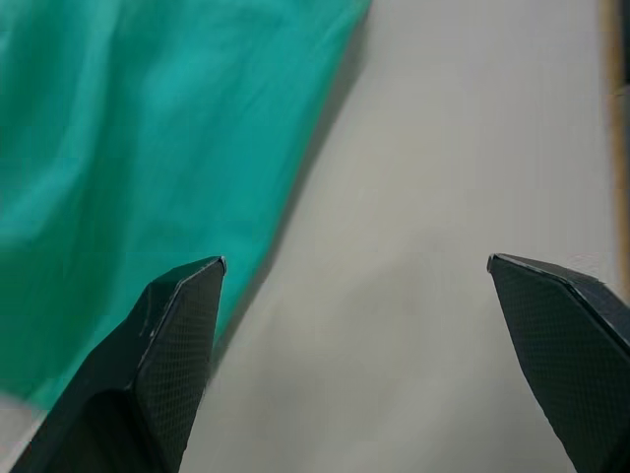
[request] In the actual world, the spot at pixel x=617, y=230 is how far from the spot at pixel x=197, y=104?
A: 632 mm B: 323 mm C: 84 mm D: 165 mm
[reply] D
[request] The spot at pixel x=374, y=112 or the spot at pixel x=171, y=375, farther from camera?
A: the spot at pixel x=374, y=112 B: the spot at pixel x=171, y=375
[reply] A
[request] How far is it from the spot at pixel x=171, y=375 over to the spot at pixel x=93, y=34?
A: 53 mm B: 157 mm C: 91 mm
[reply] B
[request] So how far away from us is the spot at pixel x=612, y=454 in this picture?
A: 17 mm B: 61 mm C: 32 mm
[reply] B
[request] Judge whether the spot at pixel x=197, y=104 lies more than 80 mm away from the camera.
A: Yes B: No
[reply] A
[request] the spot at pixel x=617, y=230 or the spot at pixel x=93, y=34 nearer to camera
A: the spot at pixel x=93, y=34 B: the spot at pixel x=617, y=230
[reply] B
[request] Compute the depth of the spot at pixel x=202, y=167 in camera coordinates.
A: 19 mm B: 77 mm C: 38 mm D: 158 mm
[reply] D
